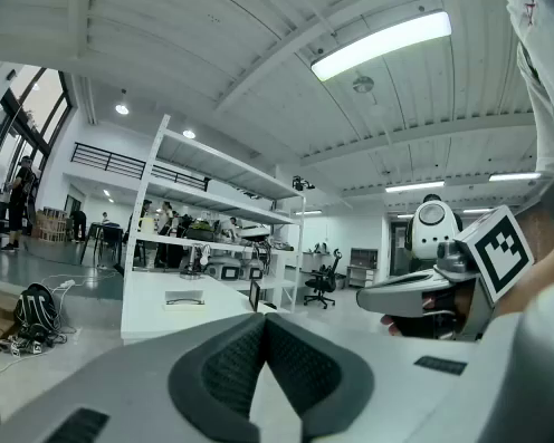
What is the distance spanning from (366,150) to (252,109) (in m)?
1.878

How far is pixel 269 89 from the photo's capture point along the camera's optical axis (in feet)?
5.837

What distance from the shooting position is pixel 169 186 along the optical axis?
1.099m

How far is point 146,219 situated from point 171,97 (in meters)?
1.569

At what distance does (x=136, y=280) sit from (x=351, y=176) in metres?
4.355

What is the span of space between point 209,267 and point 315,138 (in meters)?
2.574

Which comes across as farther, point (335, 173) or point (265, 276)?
point (335, 173)

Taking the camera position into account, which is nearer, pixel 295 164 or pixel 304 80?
pixel 304 80

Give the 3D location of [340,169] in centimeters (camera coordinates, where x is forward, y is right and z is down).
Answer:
(363.7, 142.6, -118.2)

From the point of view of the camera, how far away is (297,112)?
7.027 ft

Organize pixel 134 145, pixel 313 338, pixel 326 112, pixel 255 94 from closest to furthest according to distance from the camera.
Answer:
pixel 313 338 < pixel 255 94 < pixel 326 112 < pixel 134 145

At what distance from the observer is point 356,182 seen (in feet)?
13.812

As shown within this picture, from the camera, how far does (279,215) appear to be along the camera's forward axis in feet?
6.565

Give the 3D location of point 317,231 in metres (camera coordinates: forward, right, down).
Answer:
(5.628, 1.377, 0.335)

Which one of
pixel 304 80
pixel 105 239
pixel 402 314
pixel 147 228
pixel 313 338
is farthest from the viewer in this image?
pixel 105 239

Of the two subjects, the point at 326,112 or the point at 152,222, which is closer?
the point at 152,222

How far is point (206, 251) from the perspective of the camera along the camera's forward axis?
96.4 cm

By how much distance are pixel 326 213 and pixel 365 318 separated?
11.981 feet

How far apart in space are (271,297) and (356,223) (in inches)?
153.88

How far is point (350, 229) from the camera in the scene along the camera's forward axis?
521.2cm

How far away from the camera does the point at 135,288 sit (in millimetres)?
607

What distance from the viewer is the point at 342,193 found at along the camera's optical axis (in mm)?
4818

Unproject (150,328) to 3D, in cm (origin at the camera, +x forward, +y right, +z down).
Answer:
(35.0, -35.5, 30.6)
